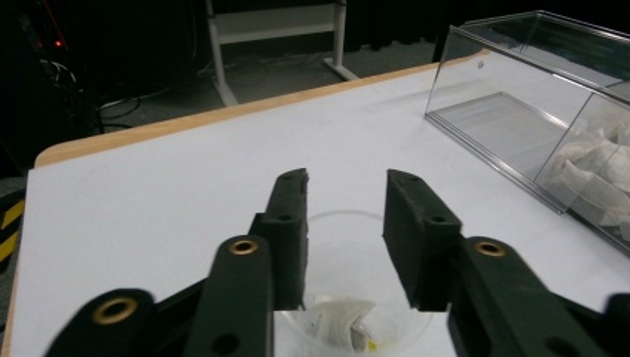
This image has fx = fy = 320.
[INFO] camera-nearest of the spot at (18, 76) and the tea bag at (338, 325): tea bag at (338, 325)
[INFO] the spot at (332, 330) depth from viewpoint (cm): 18.5
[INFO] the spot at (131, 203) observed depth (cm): 29.1
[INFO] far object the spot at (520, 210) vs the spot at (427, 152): spot at (427, 152)
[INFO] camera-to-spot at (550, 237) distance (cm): 27.5
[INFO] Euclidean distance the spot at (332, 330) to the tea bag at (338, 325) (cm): 0.5
